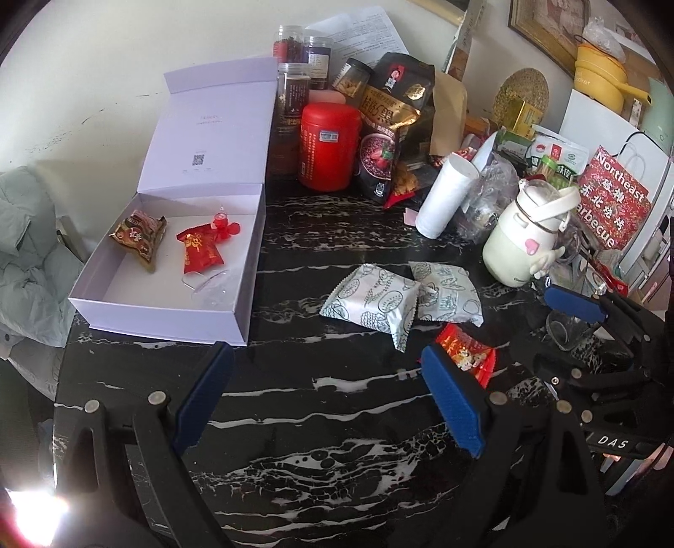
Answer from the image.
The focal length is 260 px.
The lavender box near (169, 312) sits 0.202 m from the camera.
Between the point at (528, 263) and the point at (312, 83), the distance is 0.495 m.
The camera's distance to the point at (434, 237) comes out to 0.402 m.
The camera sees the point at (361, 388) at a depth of 0.231 m.
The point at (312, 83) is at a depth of 0.414 m.
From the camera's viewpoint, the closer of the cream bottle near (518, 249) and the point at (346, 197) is the cream bottle near (518, 249).
